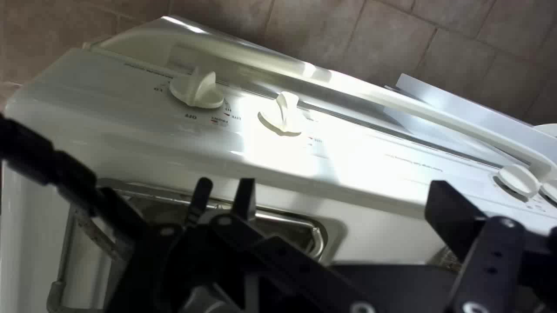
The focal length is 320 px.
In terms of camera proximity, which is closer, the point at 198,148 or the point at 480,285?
the point at 480,285

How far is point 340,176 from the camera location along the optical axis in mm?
306

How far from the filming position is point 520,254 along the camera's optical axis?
0.303 ft

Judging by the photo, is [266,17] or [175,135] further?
[266,17]

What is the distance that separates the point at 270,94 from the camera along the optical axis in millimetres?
403

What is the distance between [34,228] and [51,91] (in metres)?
0.114

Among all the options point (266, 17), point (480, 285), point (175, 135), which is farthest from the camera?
point (266, 17)

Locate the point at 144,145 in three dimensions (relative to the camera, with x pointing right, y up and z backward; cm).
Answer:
(-10.5, 1.0, -24.6)

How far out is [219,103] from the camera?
30.3 cm

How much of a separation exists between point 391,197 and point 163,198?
0.214m

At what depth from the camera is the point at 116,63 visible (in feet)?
1.005

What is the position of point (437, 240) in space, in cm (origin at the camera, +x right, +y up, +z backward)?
(17.5, -9.3, -35.7)

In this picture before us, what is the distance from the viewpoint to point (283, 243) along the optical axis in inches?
3.74

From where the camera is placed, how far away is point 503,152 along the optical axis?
0.513m

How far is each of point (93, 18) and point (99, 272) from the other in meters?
0.592

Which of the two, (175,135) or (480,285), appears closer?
(480,285)

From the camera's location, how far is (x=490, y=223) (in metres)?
0.118

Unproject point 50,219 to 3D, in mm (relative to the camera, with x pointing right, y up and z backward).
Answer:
(-188, -50, -261)

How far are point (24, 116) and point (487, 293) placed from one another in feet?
0.915

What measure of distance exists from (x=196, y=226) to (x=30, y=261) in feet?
0.821

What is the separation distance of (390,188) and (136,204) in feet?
0.786

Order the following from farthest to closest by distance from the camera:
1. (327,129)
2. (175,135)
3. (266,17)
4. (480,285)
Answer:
(266,17)
(327,129)
(175,135)
(480,285)

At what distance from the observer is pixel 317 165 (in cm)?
30.5
